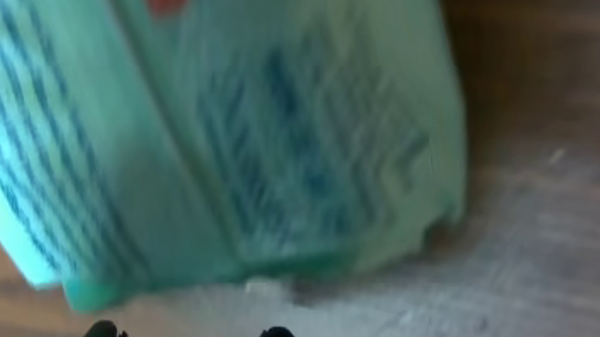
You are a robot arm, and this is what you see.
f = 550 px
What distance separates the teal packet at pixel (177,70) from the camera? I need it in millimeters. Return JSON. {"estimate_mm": 61}
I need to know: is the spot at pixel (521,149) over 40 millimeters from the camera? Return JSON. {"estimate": true}
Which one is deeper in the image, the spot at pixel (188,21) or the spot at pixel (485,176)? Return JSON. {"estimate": "spot at pixel (485,176)"}
